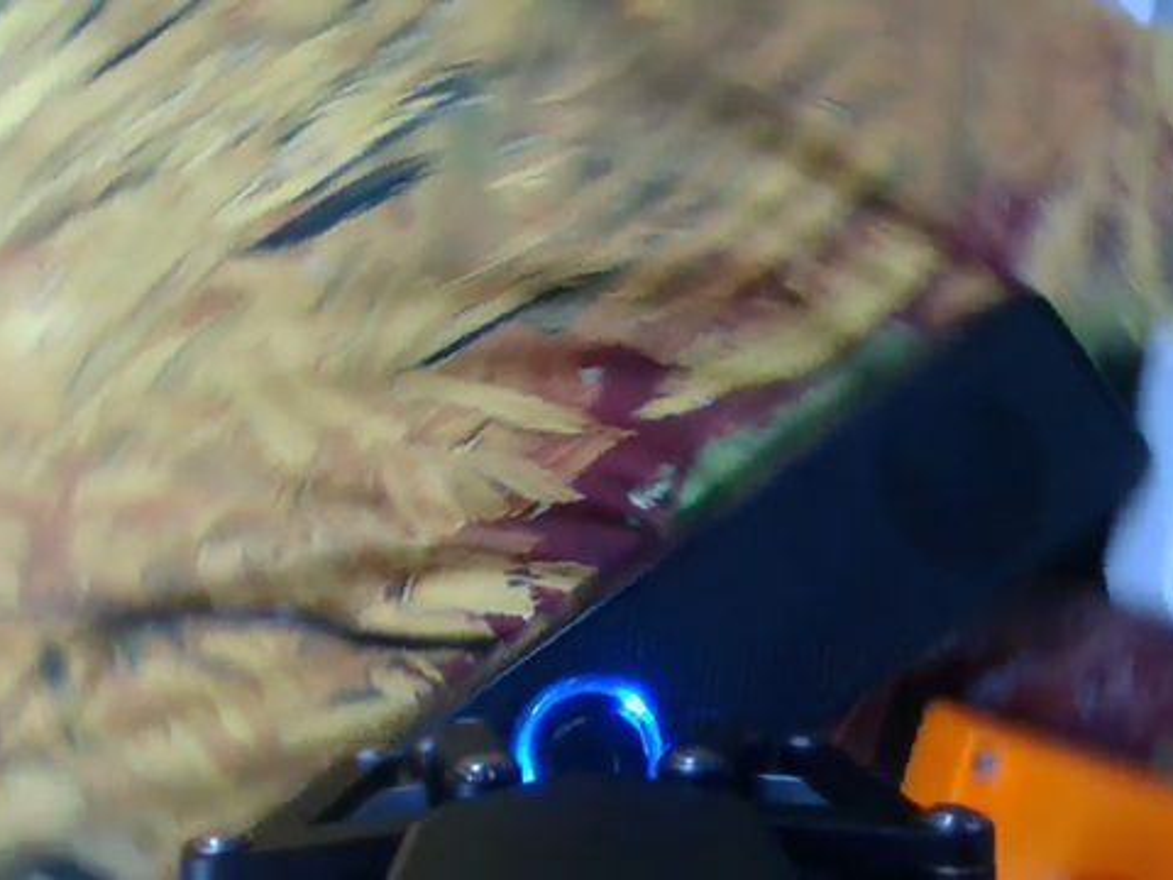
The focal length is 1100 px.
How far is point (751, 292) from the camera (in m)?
0.336
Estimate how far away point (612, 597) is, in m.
0.275
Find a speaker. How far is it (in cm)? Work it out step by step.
Position in the image: (973, 477)
Opposite edges: (744, 501), (880, 683)
Size in pixels = √((880 − 744)² + (683 − 501)²) = 227 px
True size ≈ 5.8 cm
Depth = focal length × true size ÷ size in pixels = 1100 × 5.8 ÷ 227 = 28.1 cm
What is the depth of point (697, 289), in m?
0.335
